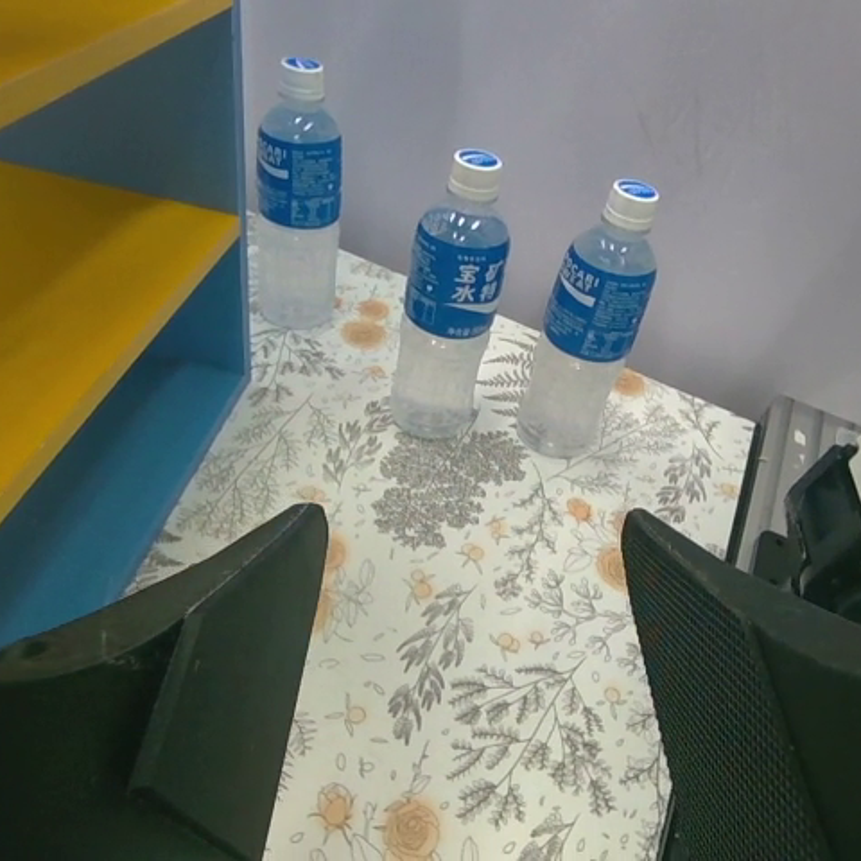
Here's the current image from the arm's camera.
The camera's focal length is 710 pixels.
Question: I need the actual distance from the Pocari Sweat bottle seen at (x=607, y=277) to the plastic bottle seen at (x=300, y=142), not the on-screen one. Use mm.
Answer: The distance is about 243 mm.

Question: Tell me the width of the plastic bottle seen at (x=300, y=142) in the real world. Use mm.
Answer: About 61 mm across.

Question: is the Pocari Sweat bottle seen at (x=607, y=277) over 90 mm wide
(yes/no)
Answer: no

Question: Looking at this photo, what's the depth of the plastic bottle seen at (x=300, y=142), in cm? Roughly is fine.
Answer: Roughly 50 cm.

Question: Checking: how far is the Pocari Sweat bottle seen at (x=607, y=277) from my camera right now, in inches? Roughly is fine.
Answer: Somewhere near 18 in.

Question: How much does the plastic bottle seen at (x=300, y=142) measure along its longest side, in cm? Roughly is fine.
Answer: 21 cm end to end.

